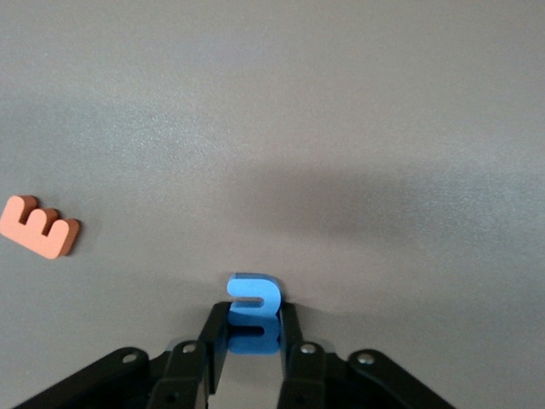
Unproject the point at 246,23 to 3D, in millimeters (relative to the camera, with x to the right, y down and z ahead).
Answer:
(-12, -80, 142)

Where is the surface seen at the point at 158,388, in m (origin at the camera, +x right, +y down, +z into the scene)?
(-0.032, 0.050, 0.090)

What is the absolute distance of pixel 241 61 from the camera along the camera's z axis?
0.144 meters

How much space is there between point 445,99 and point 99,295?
0.602 feet

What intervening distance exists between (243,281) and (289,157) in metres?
0.060

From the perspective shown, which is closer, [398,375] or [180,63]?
[398,375]

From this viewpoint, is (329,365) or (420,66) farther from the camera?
(420,66)

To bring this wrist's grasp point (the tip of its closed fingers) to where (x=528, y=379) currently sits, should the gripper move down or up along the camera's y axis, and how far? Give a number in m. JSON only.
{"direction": "down", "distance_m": 0.018}

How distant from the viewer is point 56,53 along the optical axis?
147mm

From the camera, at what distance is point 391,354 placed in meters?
0.156

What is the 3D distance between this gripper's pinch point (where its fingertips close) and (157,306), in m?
0.049

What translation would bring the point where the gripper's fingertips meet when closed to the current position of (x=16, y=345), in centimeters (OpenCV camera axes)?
(-11.9, 0.7, 0.0)

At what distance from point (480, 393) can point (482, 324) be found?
0.034m

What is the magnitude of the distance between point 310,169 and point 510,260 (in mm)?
99

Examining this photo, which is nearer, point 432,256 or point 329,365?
point 329,365

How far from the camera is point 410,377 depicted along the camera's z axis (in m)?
0.101

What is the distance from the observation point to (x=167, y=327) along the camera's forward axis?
159 mm

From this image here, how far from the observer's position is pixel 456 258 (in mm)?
149

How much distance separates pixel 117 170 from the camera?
0.498ft

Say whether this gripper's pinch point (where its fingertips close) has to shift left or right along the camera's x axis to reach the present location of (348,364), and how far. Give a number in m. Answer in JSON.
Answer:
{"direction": "right", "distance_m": 0.035}

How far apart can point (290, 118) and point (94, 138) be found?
0.091 m

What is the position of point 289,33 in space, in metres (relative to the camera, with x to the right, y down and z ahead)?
(0.006, -0.075, 0.141)

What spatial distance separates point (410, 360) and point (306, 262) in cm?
6.9

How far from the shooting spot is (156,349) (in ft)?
0.528

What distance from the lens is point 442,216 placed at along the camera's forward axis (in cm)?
14.7
